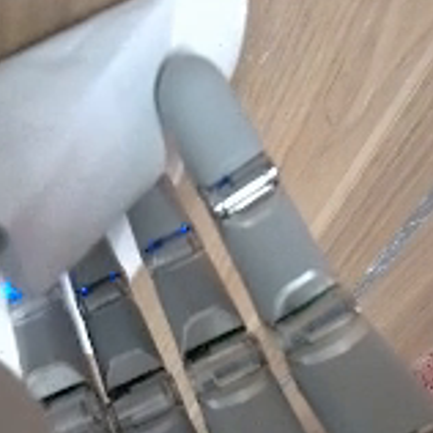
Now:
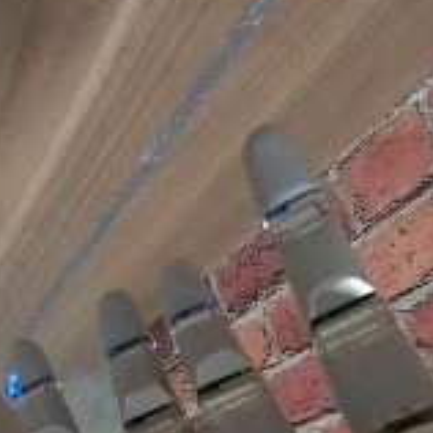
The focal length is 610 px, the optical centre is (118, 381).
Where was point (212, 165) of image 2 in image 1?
out of view
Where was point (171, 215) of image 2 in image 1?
[382, 323]
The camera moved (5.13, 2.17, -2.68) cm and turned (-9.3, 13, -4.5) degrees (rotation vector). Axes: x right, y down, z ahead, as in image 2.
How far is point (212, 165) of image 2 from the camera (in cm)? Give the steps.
In image 1: out of view, so can't triangulate
Depth ~ 44.1 cm
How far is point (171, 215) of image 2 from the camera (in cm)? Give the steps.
In image 1: (382, 323)
Lens distortion: small, but non-square pixels can throw off triangulation
Depth ~ 49.0 cm
